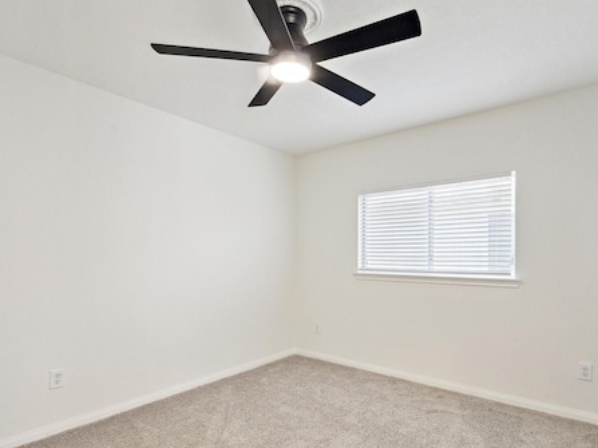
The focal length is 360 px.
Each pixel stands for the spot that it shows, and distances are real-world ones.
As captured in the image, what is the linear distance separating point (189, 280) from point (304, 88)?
1922mm

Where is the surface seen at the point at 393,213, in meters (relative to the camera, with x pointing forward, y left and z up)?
(3.62, -0.97, 0.10)

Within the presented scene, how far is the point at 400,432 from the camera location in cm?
232

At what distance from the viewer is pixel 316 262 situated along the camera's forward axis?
13.8 ft

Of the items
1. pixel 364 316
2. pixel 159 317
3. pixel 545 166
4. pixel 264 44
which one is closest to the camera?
pixel 264 44

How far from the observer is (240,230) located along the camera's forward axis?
3.82 meters

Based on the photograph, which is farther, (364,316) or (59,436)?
(364,316)

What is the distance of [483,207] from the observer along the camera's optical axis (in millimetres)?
2992

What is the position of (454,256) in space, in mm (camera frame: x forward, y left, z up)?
(3139, -1395, -291)

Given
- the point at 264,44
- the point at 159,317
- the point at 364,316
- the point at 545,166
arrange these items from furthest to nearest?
the point at 364,316 > the point at 159,317 > the point at 545,166 > the point at 264,44

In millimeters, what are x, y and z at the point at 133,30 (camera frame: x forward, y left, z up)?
(2128, 884, 1041)

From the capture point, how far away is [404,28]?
1.43 meters

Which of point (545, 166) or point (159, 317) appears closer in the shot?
point (545, 166)

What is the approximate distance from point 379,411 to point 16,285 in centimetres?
260

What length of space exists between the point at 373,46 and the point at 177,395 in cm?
301

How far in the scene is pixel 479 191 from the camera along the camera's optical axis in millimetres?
3018

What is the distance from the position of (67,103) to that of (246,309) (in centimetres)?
230

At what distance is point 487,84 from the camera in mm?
2534

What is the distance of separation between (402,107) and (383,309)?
6.22ft

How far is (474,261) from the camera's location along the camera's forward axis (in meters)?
3.02

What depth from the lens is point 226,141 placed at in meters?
3.75

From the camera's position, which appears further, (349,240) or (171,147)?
(349,240)

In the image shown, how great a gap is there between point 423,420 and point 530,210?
70.2 inches
